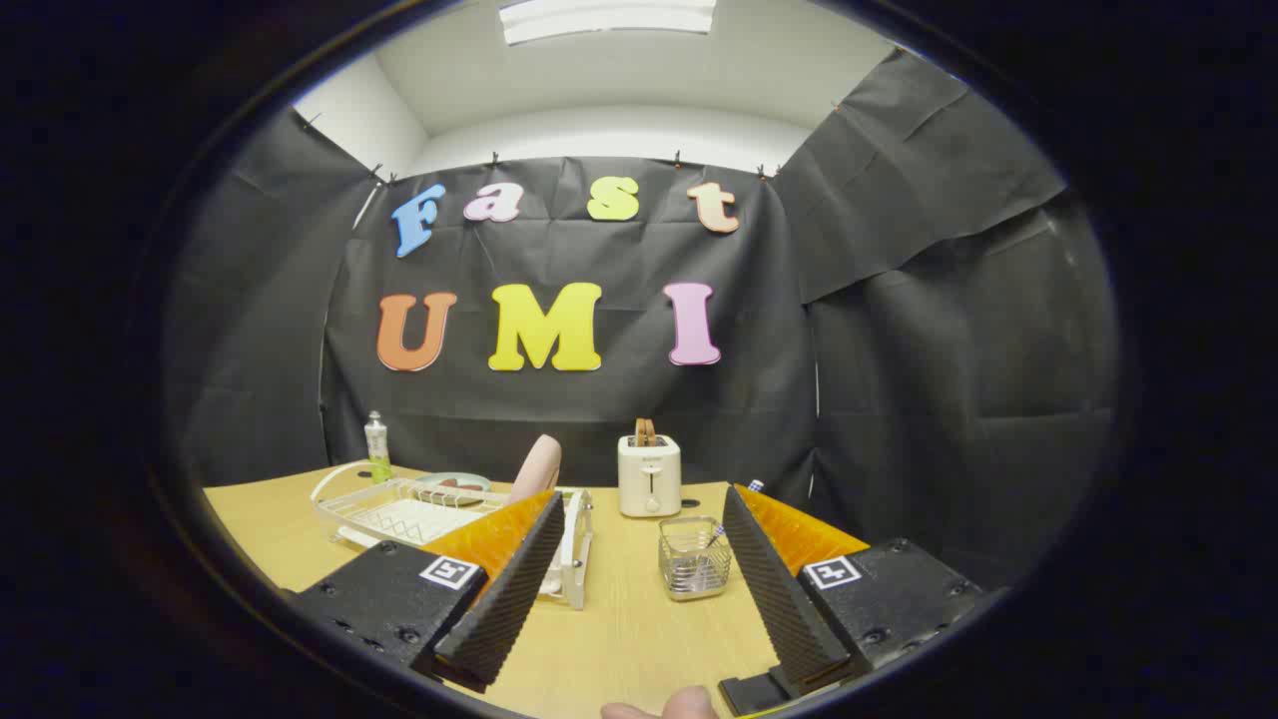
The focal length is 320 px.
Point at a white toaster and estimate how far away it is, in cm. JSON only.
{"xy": [649, 475], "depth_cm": 58.7}
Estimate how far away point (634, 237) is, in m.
1.06
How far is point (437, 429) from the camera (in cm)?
85.2
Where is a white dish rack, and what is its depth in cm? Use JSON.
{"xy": [399, 513], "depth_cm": 39.9}
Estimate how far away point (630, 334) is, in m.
1.00
